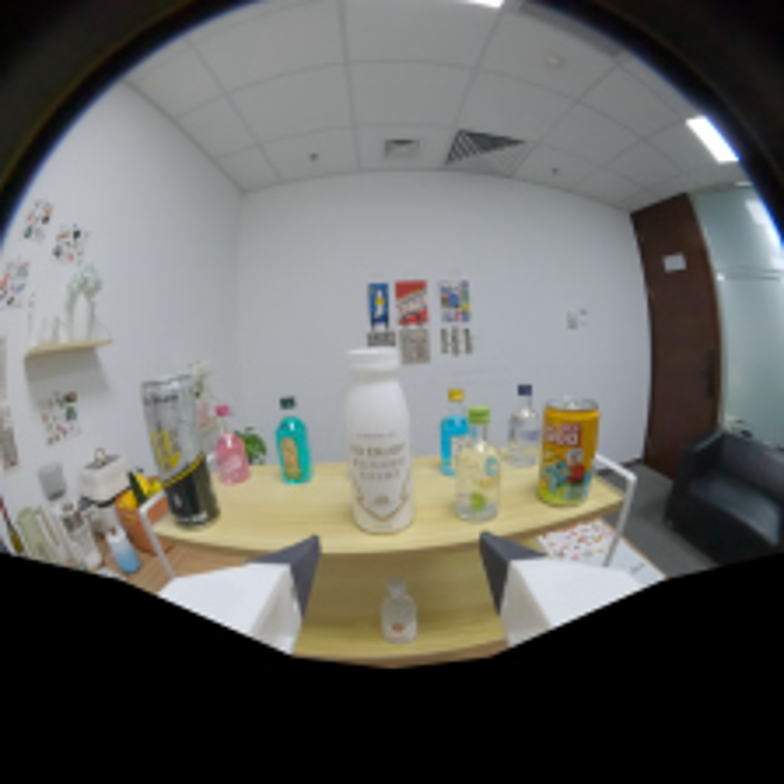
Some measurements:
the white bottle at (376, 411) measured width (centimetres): 4.5
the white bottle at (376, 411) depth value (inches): 8.7
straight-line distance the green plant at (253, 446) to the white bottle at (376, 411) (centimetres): 139.1
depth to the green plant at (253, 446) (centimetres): 140.9
